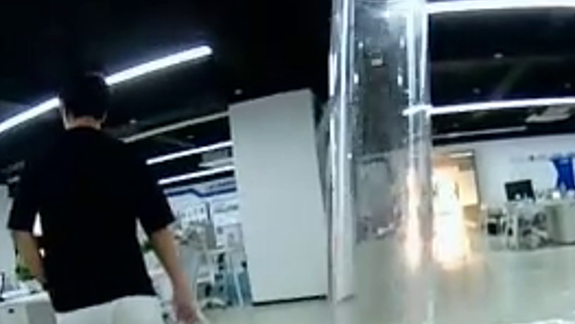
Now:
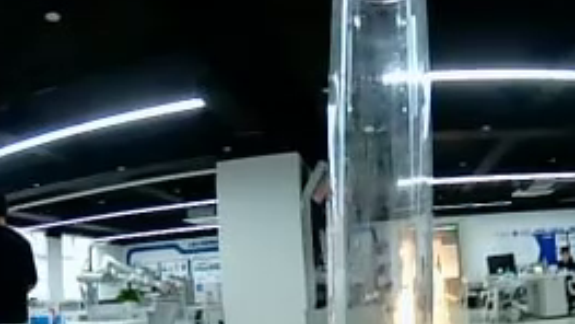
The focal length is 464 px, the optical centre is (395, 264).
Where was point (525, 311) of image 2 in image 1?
[545, 238]
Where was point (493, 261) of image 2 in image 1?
[511, 187]
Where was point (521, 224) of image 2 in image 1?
[537, 149]
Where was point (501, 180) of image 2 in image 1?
[515, 106]
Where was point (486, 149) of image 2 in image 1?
[499, 76]
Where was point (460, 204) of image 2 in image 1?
[475, 131]
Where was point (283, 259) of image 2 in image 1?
[300, 196]
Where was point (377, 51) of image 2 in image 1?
moved
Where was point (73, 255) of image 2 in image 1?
hidden
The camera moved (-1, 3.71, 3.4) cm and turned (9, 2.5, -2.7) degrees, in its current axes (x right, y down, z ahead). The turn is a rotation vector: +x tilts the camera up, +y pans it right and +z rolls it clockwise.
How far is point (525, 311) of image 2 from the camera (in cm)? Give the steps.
Match in image 1: (545, 238)
Lens distortion: too large to triangulate
Depth ≈ 560.0 cm
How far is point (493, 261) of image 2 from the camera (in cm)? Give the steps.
Match in image 1: (511, 187)
Lens distortion: small
Corrected for the turn = (511, 187) rotated by (-9, -2.5, 2.7) degrees = (490, 266)
Disparity in y = 266 - 261 = 5 px, too small to triangulate
Depth ≈ 534.6 cm
